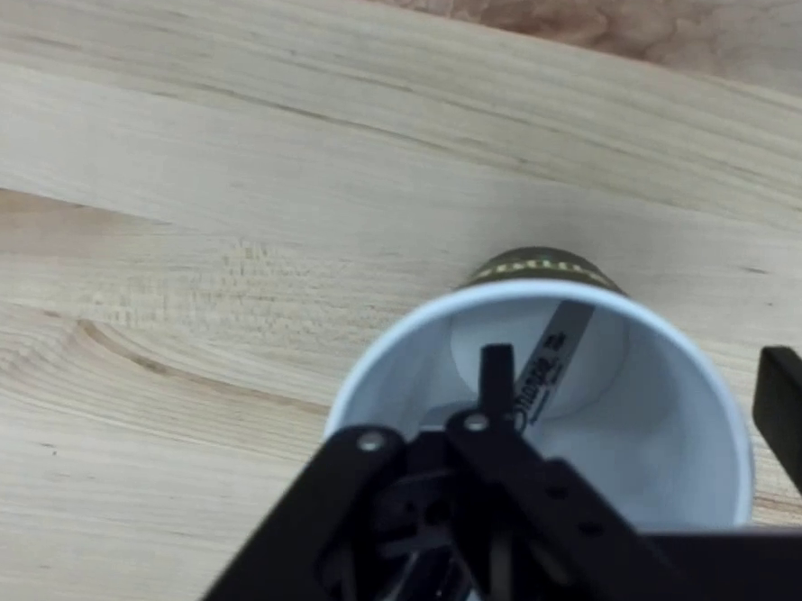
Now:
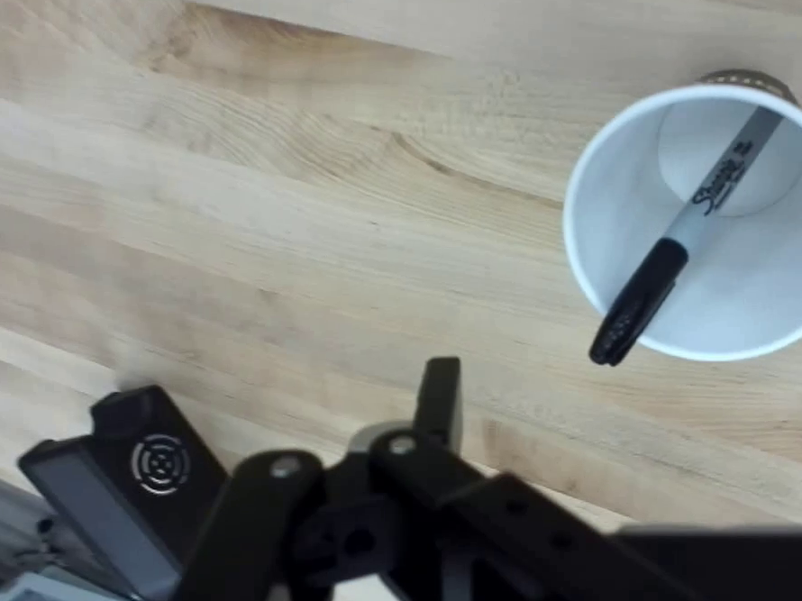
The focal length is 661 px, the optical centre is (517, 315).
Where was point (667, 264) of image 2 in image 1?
hidden
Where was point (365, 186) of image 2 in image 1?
[34, 395]
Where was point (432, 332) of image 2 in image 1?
[139, 594]
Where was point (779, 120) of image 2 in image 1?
[591, 310]
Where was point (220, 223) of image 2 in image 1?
out of view
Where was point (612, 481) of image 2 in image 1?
out of view
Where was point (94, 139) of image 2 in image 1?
out of view
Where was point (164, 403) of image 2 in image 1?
out of view
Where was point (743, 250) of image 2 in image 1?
hidden
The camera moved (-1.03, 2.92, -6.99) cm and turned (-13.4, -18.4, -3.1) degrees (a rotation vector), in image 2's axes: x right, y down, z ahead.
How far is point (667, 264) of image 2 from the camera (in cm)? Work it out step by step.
Same point in image 1: hidden, so can't triangulate
Depth by eye ≈ 22.5 cm
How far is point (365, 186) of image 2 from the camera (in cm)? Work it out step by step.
Same point in image 1: (34, 395)
Lens distortion: small
With the camera's turn undone = (34, 395) rotated by (13.4, 18.4, 3.1) degrees = (306, 221)
Shift in x = 306 - 365 = -59 px
Pixels from centre = 306 - 517 = -211 px
Depth = (focal length * move right - pixels from centre * move ahead) / shift = (661 * (-1.03) - (-211) * (-6.99)) / (-59) = (-680.83 - 1474.89) / (-59) = -2155.72 / (-59) = 36.5 cm
